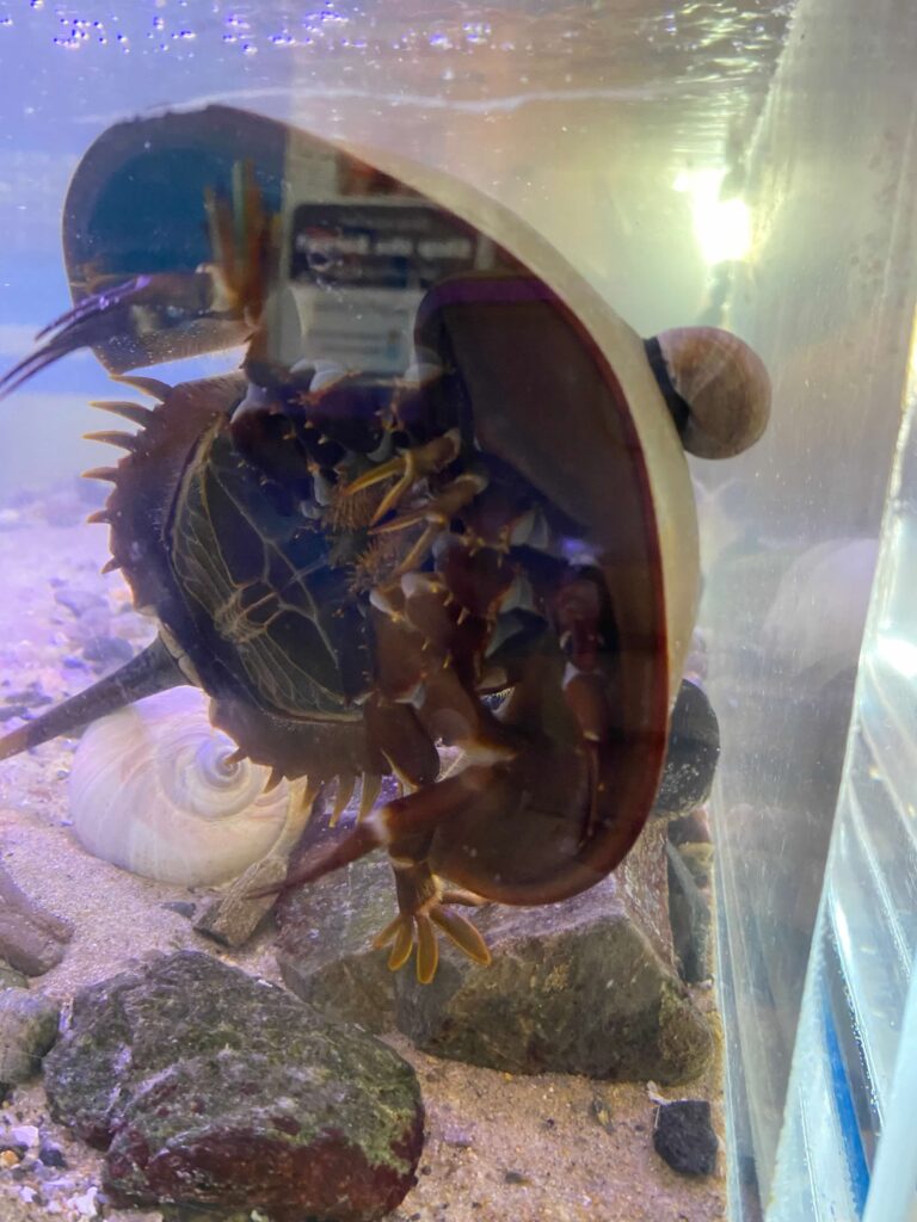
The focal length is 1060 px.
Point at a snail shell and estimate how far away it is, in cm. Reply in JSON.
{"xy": [177, 795], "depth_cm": 34.3}
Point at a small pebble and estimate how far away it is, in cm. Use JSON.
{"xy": [685, 1136], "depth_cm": 24.7}
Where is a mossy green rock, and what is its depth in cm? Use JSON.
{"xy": [527, 985], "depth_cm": 26.5}
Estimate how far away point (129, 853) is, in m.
0.337
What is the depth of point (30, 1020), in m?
0.251
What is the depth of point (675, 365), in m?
0.169
